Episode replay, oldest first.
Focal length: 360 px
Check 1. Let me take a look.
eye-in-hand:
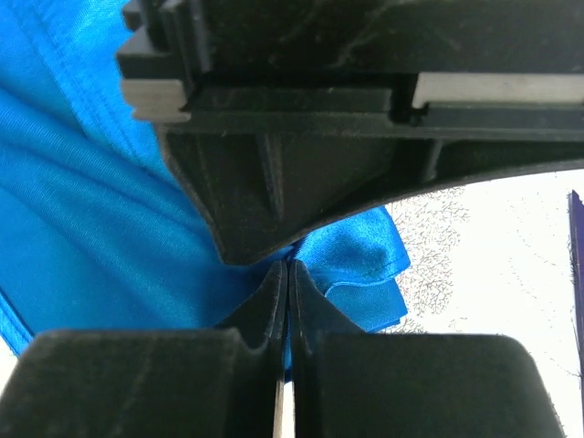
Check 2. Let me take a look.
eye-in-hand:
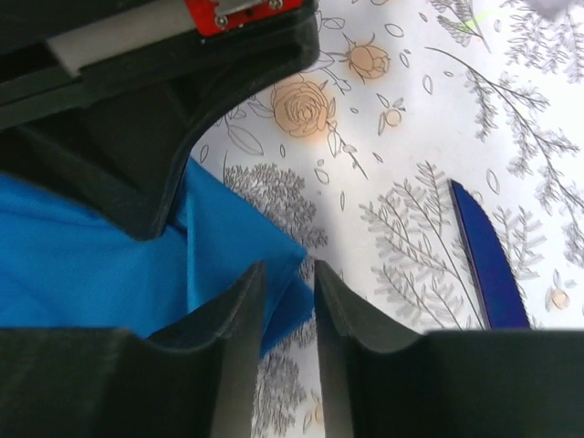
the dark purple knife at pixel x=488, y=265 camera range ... 16.9 cm
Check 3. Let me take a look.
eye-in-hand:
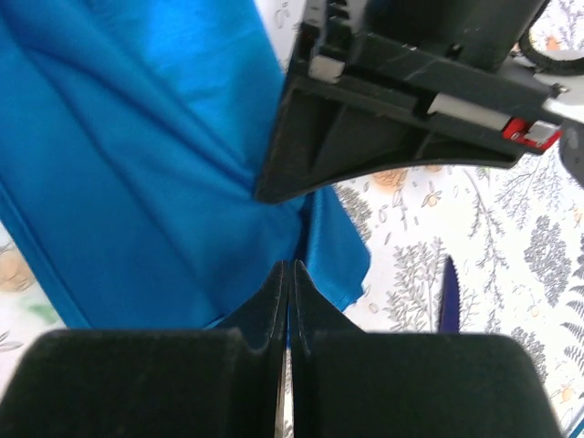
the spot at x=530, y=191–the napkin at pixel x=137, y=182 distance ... 29.3 cm
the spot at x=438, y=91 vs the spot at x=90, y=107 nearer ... The spot at x=438, y=91
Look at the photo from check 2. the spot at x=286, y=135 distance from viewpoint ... 17.0 cm
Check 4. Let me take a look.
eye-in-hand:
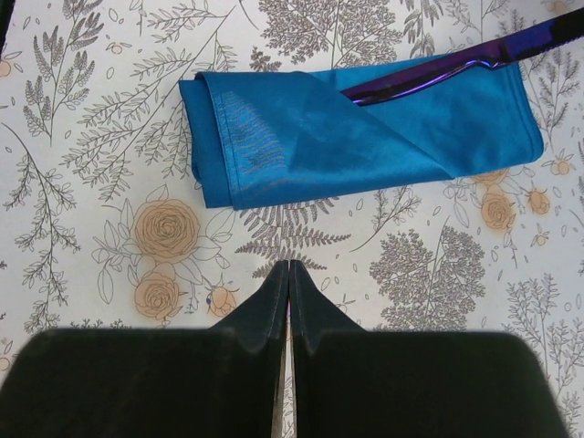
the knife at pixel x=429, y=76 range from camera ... 25.0 cm
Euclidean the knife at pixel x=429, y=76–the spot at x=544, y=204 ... 13.8 cm
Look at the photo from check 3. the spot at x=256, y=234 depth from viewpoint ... 19.4 cm
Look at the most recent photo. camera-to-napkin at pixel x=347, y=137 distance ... 23.2 cm
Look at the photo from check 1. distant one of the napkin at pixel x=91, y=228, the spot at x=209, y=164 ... The napkin at pixel x=91, y=228
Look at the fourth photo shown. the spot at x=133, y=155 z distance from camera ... 22.5 cm
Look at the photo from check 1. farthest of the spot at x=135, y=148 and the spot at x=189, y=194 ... The spot at x=135, y=148
